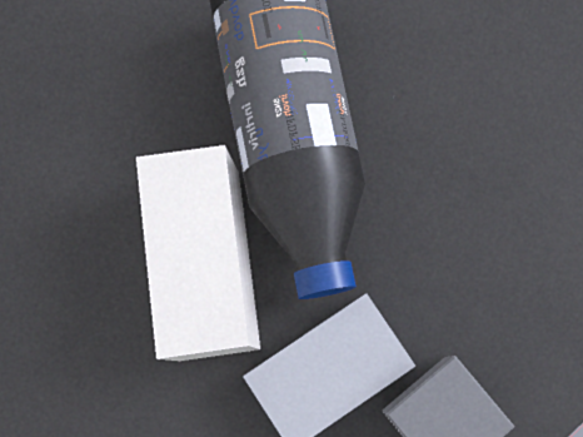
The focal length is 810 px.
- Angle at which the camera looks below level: 78°
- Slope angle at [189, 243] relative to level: 0°
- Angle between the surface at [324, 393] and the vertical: 90°
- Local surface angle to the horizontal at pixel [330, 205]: 37°
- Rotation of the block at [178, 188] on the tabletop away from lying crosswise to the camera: 83°
